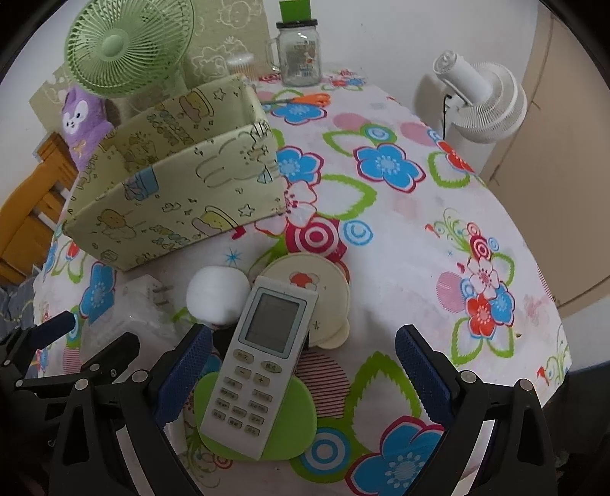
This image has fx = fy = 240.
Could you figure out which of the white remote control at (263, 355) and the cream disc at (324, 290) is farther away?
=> the cream disc
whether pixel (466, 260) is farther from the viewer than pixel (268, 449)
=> yes
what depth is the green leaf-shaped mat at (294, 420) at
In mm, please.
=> 133 mm
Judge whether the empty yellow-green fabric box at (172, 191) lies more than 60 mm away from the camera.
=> yes
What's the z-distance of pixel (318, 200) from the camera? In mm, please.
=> 221 mm
